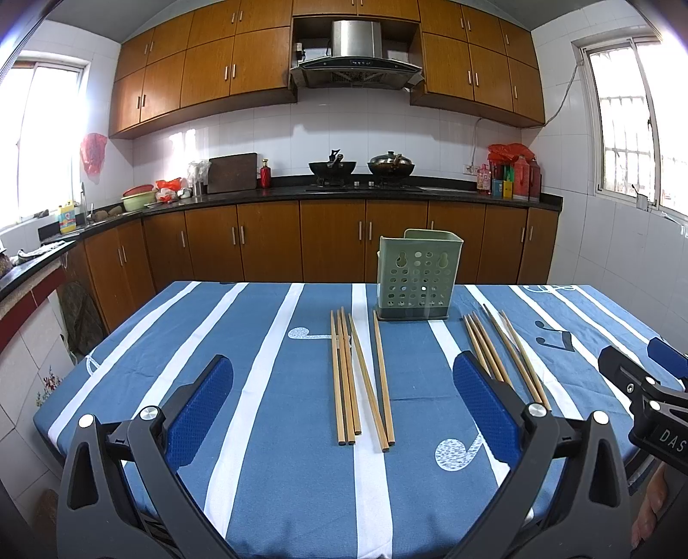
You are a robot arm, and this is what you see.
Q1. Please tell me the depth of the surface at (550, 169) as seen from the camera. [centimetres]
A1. About 152.8 centimetres.

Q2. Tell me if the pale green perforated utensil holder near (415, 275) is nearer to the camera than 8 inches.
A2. No.

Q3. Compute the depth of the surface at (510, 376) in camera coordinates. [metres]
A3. About 0.291 metres.

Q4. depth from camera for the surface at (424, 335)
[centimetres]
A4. About 40.0 centimetres.

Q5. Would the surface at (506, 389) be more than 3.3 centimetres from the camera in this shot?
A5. Yes.

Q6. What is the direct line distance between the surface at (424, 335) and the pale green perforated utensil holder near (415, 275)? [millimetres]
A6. About 95 millimetres.

